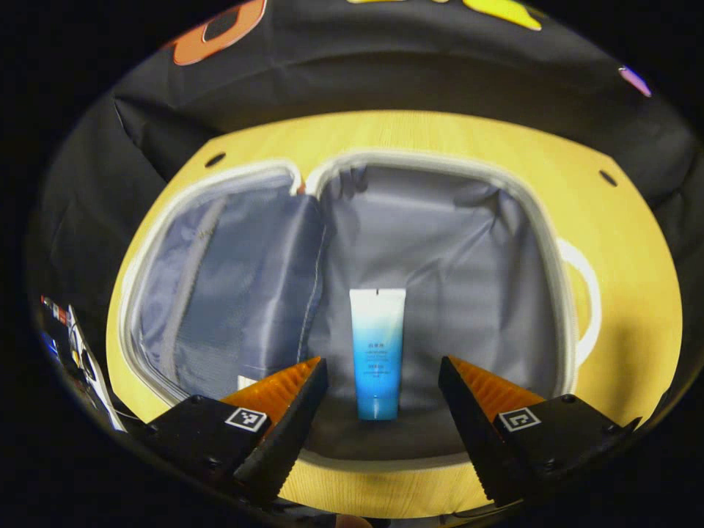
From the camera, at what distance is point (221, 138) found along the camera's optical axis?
472mm

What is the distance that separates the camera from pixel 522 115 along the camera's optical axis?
282 millimetres

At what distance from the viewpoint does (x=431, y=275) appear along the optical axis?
0.205 meters

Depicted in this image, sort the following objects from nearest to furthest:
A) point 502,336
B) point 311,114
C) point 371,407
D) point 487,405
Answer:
1. point 487,405
2. point 371,407
3. point 502,336
4. point 311,114

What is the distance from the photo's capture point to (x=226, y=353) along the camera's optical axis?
16.4 cm

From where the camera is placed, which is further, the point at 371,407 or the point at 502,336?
the point at 502,336

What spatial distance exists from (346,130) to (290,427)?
45.9 cm

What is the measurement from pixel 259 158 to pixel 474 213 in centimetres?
37.7

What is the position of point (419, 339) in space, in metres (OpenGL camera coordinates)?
(0.055, -0.074, -0.181)

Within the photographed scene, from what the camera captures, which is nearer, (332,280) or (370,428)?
(370,428)

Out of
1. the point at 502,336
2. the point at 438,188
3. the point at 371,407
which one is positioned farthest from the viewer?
the point at 438,188

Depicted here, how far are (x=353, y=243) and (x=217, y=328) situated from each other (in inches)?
6.30

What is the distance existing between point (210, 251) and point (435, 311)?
23.3 cm

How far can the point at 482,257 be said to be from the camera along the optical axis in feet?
0.662

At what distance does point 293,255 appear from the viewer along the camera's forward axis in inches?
6.48

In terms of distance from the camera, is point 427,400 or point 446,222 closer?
point 427,400

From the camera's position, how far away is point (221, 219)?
226mm

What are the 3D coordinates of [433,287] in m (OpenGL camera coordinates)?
(0.074, -0.025, -0.200)

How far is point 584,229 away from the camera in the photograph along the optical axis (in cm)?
19.6

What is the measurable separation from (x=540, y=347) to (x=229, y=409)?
0.210 metres

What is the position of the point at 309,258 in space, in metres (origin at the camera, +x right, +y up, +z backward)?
(-0.033, 0.005, -0.180)

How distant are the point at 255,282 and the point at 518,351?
0.218m

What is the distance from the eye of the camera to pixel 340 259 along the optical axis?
0.722 ft
